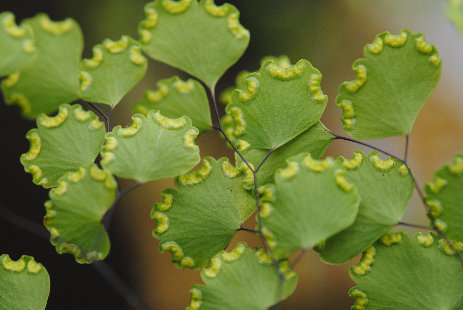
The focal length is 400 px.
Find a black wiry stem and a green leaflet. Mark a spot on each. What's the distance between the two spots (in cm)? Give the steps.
Black wiry stem: pixel (257, 204), depth ≈ 5.4 cm
Green leaflet: pixel (372, 206), depth ≈ 5.4 cm
Difference across the image ≈ 1.5 cm
Depth difference = 5.4 − 5.4 = 0.0 cm
Distance = √(difference across the image² + depth difference²) = √(1.5² + 0.0²) = 1.5 cm
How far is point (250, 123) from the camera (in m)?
0.058
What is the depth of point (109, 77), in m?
0.058
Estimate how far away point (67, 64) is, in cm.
5.8
